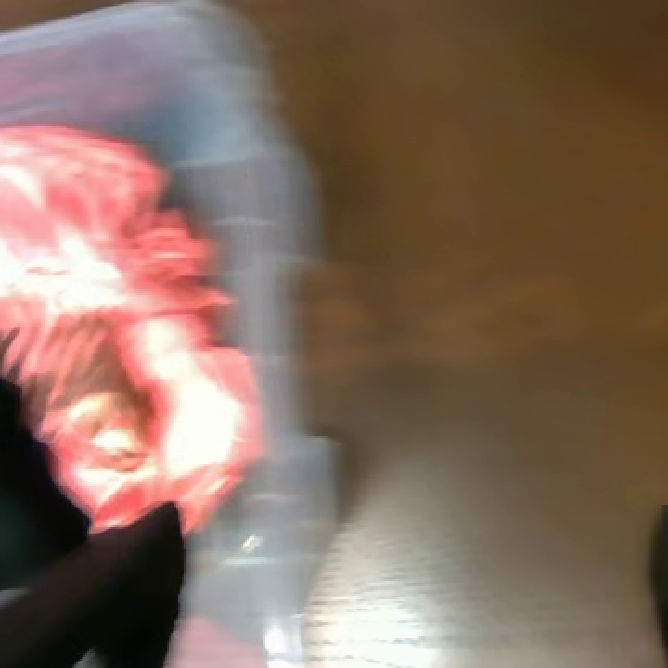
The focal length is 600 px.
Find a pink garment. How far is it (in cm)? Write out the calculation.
Position in the image: (78, 268)
Edges: (6, 376), (208, 248)
Apparent size = √((208 − 6)² + (376 − 248)²) = 239 px
True size ≈ 13.0 cm
Distance from the camera = focal length × true size / apparent size = 600 × 13.0 / 239 = 32.6 cm
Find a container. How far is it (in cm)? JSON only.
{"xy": [140, 73], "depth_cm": 36.6}
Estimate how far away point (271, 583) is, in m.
0.356
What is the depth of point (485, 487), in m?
0.340
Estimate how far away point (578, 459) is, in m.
0.333
